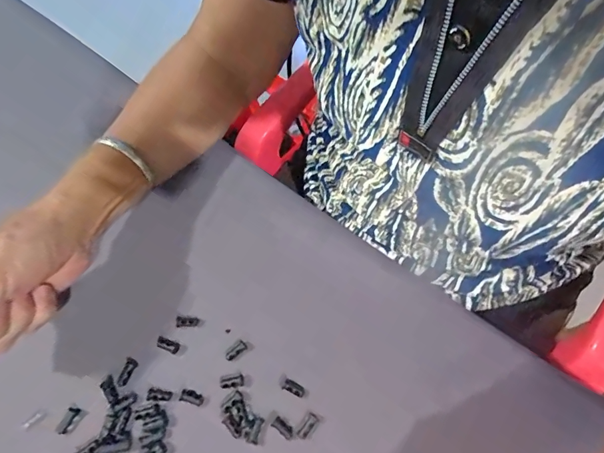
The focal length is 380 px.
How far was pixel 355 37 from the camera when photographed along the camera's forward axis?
232 mm

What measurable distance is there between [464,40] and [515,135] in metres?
0.06

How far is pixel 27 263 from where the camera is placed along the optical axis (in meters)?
0.26

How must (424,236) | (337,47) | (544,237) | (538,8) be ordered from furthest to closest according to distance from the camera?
(424,236)
(337,47)
(544,237)
(538,8)

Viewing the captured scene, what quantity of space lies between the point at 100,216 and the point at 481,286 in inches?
12.38

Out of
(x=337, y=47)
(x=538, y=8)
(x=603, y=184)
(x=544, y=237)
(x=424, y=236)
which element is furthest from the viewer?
(x=424, y=236)

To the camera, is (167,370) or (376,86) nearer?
(376,86)

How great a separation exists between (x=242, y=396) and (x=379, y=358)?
0.11 meters

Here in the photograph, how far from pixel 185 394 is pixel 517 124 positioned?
0.28 metres

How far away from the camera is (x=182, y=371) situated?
0.30m

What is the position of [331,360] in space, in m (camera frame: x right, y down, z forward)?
(0.024, 0.104, 0.295)

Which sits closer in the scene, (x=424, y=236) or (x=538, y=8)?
(x=538, y=8)

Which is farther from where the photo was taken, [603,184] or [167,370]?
[167,370]

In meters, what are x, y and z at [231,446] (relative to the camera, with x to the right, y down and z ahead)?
(-0.048, 0.153, 0.271)

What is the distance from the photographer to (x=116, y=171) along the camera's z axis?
0.32 metres

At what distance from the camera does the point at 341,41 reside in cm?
24.6

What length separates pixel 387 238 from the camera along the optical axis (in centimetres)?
32.1

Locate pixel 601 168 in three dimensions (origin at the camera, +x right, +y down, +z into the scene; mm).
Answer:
(155, -30, 182)

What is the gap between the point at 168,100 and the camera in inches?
13.30

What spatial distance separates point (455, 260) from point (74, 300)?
1.027 ft

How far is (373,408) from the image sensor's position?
27.3cm

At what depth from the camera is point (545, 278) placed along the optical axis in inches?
12.66

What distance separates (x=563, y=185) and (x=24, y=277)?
0.33 meters
